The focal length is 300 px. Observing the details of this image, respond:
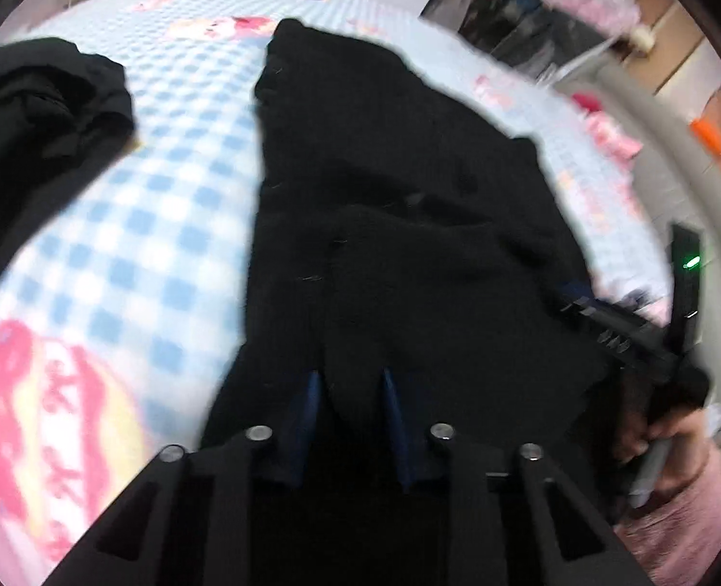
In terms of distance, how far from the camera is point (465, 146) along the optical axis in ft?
0.820

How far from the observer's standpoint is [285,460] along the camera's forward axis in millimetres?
69

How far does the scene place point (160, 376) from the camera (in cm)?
9.7

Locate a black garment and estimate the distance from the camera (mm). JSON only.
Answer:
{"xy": [403, 173], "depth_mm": 197}

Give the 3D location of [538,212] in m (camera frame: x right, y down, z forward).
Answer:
(0.176, -0.080, 0.250)

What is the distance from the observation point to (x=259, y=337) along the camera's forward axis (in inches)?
4.81

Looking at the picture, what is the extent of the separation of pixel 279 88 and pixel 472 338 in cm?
24.1

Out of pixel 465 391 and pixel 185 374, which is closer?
pixel 185 374

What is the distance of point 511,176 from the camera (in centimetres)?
25.8

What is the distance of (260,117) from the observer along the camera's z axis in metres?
0.178

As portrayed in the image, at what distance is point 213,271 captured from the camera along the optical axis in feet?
0.412

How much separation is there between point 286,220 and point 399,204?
0.074 meters

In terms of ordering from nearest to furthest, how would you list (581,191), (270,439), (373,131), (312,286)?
(270,439)
(312,286)
(373,131)
(581,191)

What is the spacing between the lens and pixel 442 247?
0.561ft

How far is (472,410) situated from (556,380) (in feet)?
0.269

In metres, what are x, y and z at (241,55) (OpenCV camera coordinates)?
(-0.120, -0.249, 0.219)

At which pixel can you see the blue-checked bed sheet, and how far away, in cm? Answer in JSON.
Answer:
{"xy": [161, 197], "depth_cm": 12.8}

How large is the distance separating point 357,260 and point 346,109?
0.145 meters

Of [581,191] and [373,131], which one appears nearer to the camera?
[373,131]
